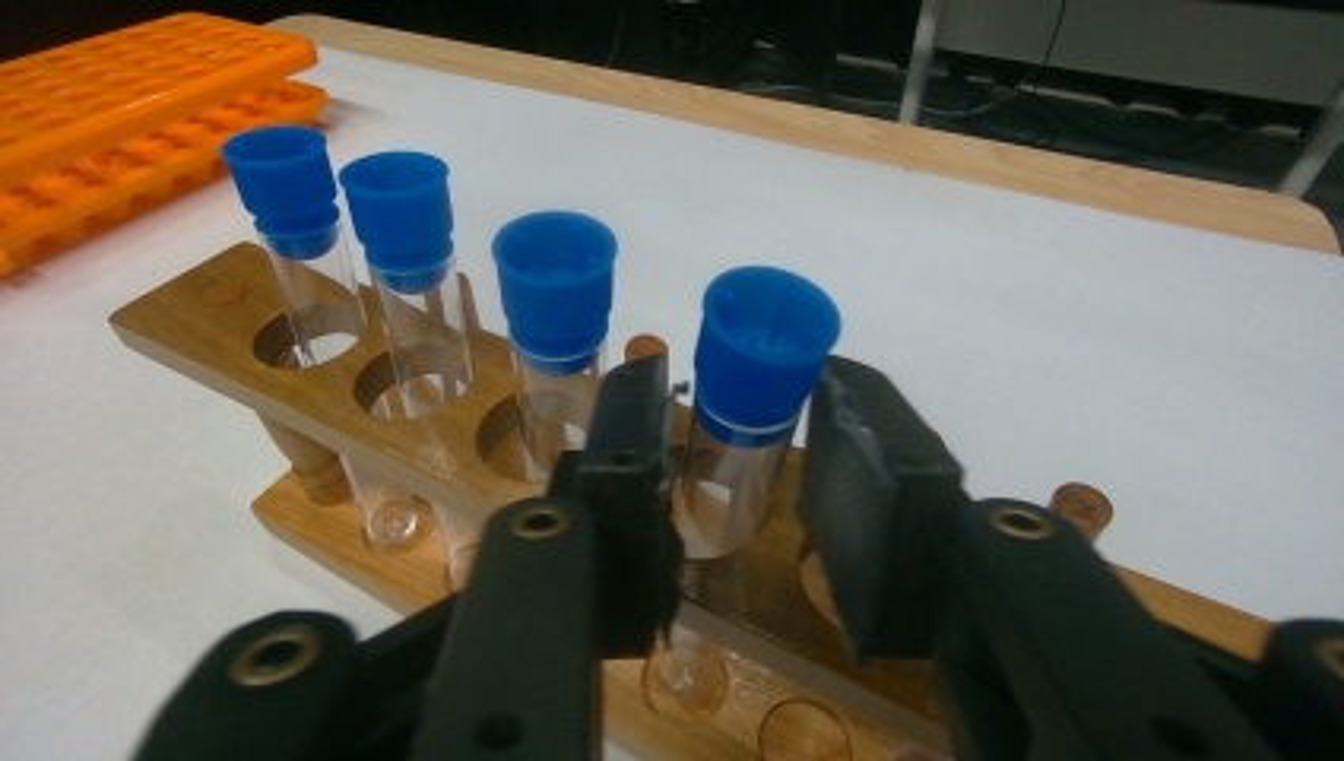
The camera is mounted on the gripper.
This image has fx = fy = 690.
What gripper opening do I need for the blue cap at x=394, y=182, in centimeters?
1.4cm
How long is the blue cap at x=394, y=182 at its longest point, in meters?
0.022m
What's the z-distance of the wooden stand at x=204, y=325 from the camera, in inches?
5.7in
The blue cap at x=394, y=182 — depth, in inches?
4.3in
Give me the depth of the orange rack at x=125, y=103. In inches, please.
12.9in
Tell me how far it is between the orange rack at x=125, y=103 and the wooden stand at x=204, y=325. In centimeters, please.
27.2cm
